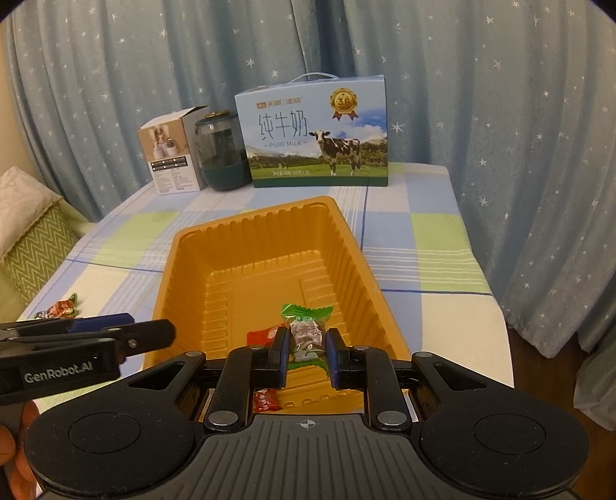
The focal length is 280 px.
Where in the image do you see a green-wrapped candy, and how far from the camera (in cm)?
(305, 327), 14.3 cm

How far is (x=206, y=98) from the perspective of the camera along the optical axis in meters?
0.675

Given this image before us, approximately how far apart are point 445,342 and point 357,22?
0.623 metres

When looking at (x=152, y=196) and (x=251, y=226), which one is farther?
(x=152, y=196)

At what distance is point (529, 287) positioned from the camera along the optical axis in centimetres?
85.1

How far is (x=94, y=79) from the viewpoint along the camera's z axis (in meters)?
0.644

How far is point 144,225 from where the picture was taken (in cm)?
54.1

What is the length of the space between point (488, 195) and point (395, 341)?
65.9cm

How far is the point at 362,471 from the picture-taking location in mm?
42

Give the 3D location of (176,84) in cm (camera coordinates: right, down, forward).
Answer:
(-37.6, -53.1, 65.5)

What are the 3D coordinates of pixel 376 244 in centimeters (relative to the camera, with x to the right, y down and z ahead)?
(9.7, -3.1, 39.2)

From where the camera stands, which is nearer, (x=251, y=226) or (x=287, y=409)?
(x=287, y=409)

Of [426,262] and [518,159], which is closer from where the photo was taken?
[426,262]

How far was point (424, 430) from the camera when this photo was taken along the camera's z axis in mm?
51

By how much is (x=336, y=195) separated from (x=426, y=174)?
0.211 m

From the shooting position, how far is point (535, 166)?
1.882 ft

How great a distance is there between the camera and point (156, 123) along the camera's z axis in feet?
1.747

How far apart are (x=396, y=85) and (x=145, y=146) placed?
0.603 meters
